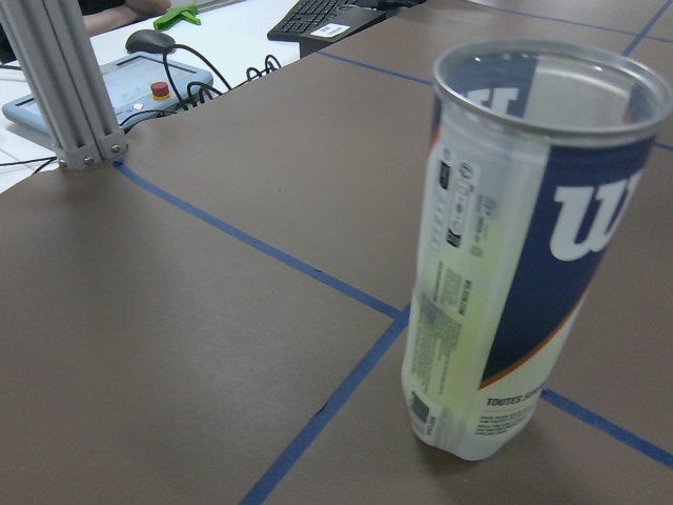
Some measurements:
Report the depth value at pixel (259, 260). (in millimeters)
Somewhere near 413 millimeters.
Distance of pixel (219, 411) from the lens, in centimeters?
Its depth is about 30.8 centimeters.
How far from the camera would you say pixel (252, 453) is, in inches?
Roughly 11.3 inches from the viewpoint.
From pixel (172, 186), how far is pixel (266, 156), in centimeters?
10.6 centimeters
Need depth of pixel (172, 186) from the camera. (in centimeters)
Its depth is about 49.4 centimeters.
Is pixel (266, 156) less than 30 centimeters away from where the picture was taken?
no
